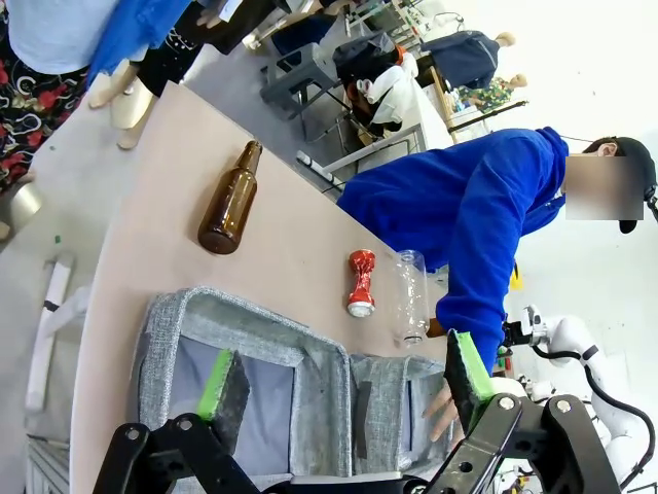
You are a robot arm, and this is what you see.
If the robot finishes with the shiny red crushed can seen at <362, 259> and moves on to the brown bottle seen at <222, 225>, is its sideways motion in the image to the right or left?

left

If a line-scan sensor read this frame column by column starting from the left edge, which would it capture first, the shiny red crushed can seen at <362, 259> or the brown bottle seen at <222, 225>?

the brown bottle

